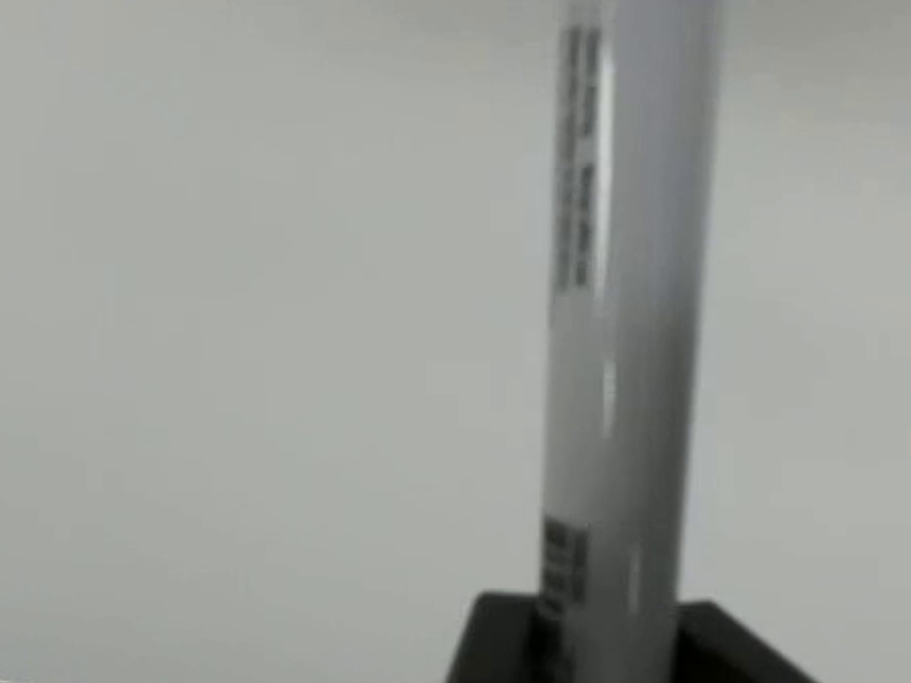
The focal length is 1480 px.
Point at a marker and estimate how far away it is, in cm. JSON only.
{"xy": [613, 453], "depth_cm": 14.9}
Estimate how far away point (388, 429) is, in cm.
45.8
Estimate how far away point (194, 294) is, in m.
0.429
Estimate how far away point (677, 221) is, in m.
0.143
